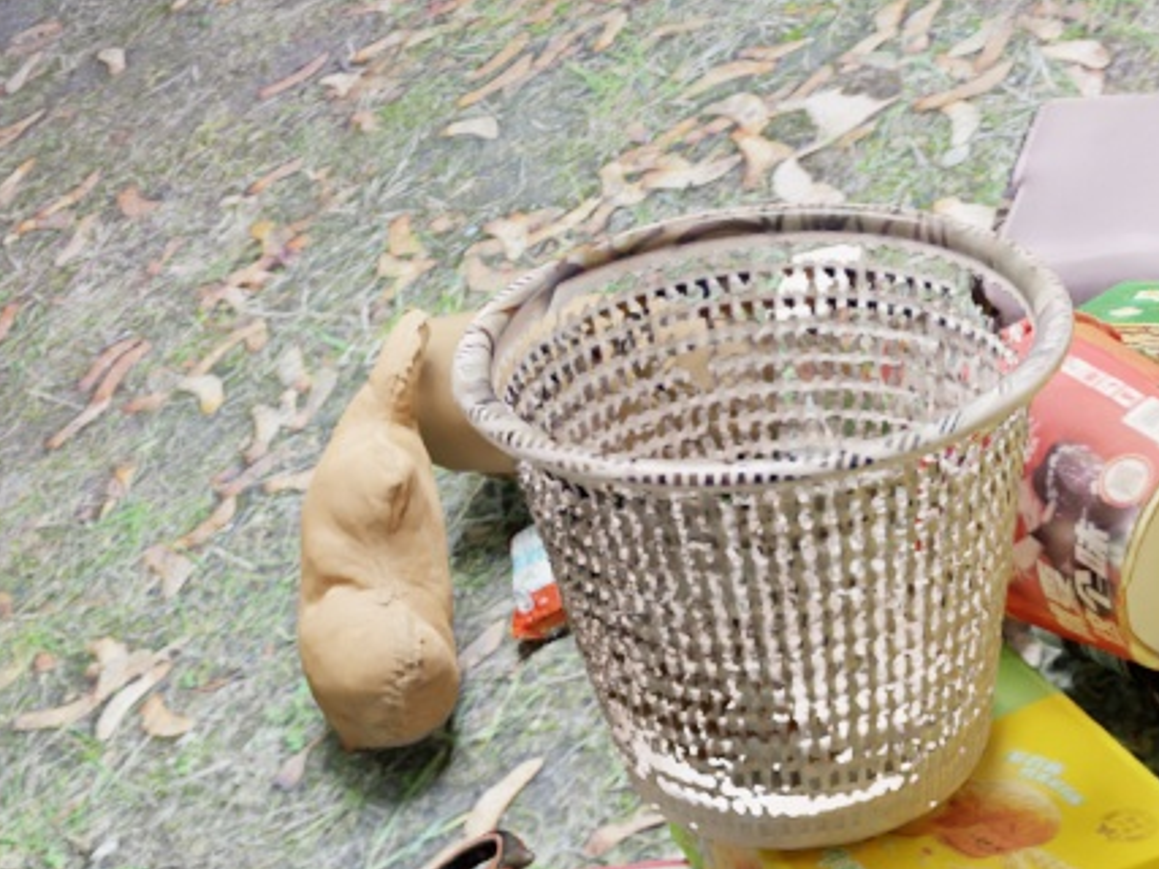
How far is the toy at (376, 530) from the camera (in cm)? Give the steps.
Opposite edges: (392, 328), (431, 735)
Physical span: about 21.1 cm
Apparent span = sqrt((431 - 392)^2 + (735 - 328)^2) = 409 px
Focal length: about 2490 px
Depth = focal length * physical span / apparent span = 2490 * 21.1 / 409 = 128.5 cm
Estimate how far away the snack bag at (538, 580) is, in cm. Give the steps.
Opposite edges: (538, 528), (537, 645)
Physical span: about 6.3 cm
Apparent span = sqrt((538 - 537)^2 + (645 - 528)^2) = 117 px
Depth = focal length * physical span / apparent span = 2490 * 6.3 / 117 = 134.1 cm
